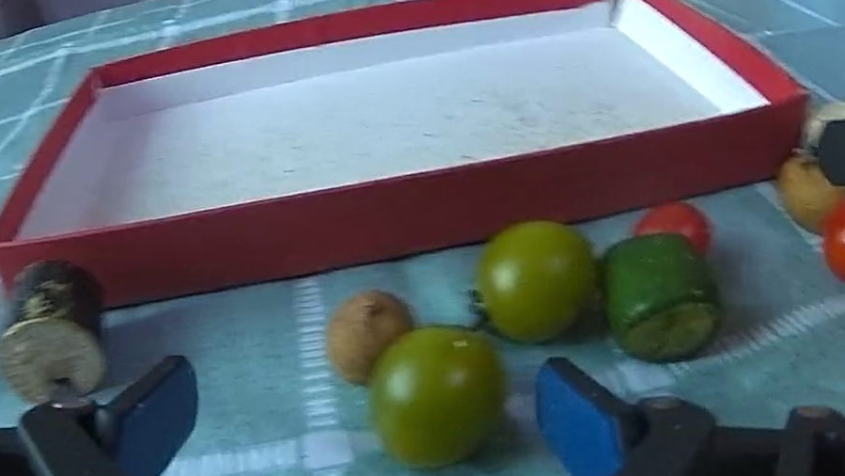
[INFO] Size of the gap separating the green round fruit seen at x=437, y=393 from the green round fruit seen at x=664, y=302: 37 millimetres
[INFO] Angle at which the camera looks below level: 35°
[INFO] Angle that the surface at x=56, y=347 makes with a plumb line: 3°
